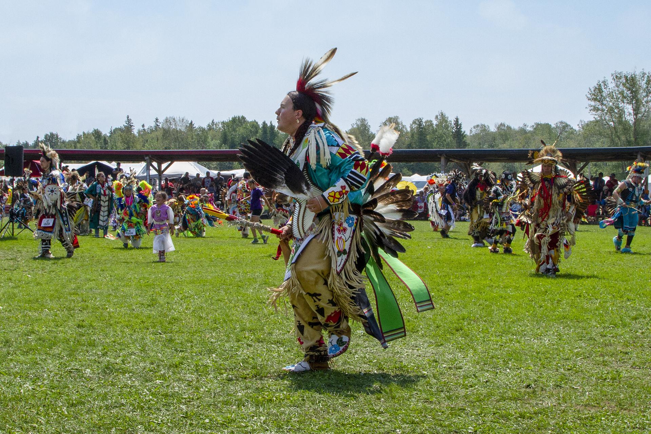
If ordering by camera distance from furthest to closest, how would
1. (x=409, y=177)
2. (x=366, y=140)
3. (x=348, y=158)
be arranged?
(x=366, y=140)
(x=409, y=177)
(x=348, y=158)

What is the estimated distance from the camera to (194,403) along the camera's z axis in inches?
136

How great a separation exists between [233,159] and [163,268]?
2292cm

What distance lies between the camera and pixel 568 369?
4227 millimetres

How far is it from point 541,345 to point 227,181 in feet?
94.0

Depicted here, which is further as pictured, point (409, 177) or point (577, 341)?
point (409, 177)

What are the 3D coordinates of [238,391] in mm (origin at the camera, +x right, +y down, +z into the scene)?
(-511, 1024, 3678)

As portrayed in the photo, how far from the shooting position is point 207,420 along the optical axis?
317 centimetres

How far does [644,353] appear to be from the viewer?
183 inches

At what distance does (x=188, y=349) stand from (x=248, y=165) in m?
1.59

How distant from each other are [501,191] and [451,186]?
424 cm

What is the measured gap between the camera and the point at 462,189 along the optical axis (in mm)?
22562

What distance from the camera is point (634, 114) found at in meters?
52.6

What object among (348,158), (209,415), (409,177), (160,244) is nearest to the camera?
(209,415)

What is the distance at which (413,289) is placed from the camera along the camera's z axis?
4.47 metres

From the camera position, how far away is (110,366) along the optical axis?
419 centimetres

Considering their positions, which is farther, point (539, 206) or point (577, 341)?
point (539, 206)

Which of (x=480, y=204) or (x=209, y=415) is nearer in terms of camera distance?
(x=209, y=415)

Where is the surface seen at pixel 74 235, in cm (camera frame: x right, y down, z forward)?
(-459, 34, 1151)

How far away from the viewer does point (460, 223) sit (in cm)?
2438

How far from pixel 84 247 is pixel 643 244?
497 inches

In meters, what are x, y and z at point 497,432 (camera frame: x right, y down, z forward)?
(0.84, 1.05, 3.06)

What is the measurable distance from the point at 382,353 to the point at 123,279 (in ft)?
16.1
